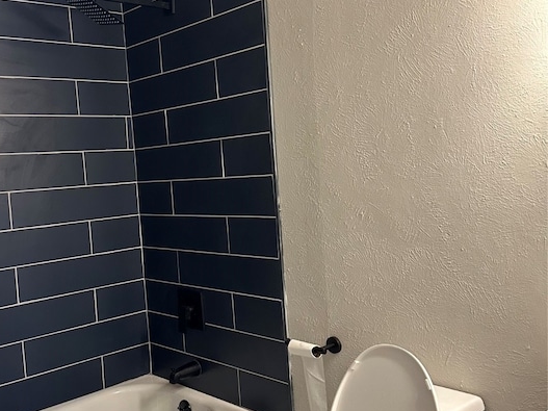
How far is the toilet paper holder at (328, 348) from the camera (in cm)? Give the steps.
Endpoints: (311, 350), (341, 344)
Real span ≈ 10.3 cm
Apparent span = √((341 - 311)² + (350 - 344)²) = 31 px
Focal length ≈ 650 px
Depth = focal length · real span / apparent span = 650 · 10.3 / 31 = 216.0 cm
